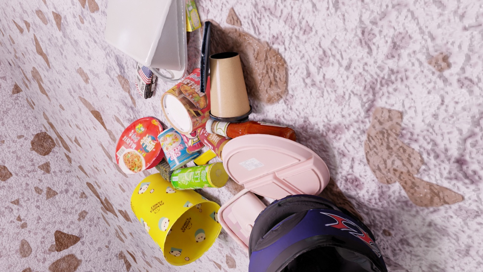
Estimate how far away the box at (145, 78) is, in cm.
98.6
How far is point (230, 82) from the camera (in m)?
0.673
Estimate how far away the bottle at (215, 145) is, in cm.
84.4
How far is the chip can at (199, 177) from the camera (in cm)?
102.6
